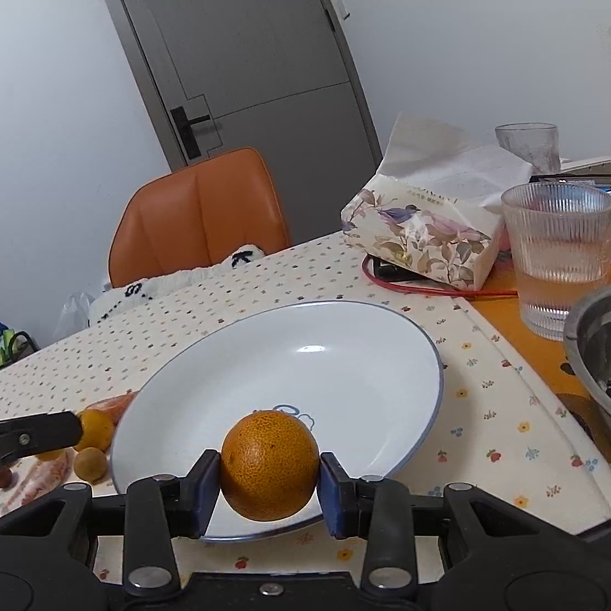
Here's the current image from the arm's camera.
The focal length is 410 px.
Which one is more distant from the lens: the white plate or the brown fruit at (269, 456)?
Comparing the brown fruit at (269, 456) and the white plate, the more distant object is the white plate.
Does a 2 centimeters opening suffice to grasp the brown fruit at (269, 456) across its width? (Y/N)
N
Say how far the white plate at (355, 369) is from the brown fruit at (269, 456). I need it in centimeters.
The vector from the white plate at (355, 369) to the brown fruit at (269, 456) has a length of 16.5 centimeters.
